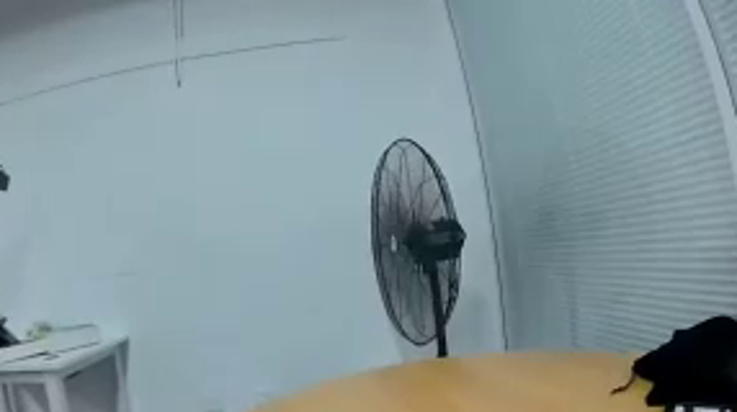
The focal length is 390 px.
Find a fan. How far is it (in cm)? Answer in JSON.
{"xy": [418, 235], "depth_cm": 138.5}
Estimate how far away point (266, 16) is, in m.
1.83
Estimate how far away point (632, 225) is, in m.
0.81
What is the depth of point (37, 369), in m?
1.20
